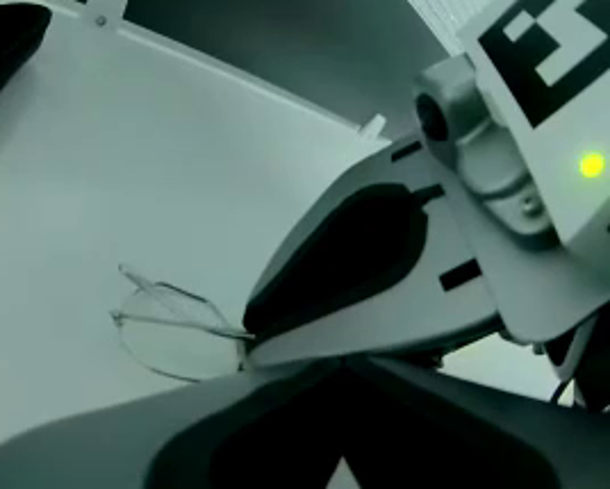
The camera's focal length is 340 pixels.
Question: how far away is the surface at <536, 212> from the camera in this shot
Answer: The camera is 0.089 m from the surface at <536, 212>.

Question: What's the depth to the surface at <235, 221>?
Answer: Somewhere near 0.225 m.

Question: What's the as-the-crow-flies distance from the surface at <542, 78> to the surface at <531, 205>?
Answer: Close to 0.037 m.

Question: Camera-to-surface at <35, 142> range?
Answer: It's roughly 0.158 m from the lens.

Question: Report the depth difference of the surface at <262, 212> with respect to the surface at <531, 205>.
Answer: by 0.162 m

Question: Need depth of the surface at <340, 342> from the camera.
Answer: Maybe 0.121 m.

